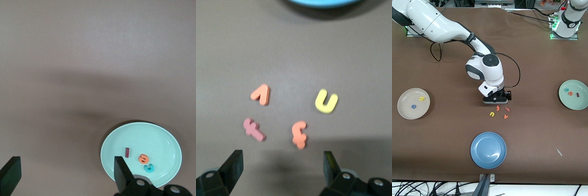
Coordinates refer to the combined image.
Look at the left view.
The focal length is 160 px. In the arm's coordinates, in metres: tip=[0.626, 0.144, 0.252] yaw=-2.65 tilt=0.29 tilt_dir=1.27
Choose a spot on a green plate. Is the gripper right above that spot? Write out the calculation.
Green plate: at (158, 141)
Where the gripper would land: (94, 94)
Offset right in the picture: about 0.166 m
Offset up in the picture: about -0.115 m
Picture right, in the arm's axes = (cos(yaw), sin(yaw)) = (cos(-2.65), sin(-2.65)) = (-0.882, -0.472)
Picture up, in the arm's axes = (-sin(yaw), cos(yaw)) = (0.472, -0.882)
Move = offset right * picture right + offset up * picture up = 0.166 * (-0.882, -0.472) + (-0.115) * (0.472, -0.882) = (-0.201, 0.023) m
Goal = tip + move = (0.626, 0.144) + (-0.201, 0.023) = (0.425, 0.167) m
Distance to move = sqrt((-0.201)^2 + 0.023^2) = 0.202 m
Lined up (within 0.02 m)? 0.202 >= 0.02, so no
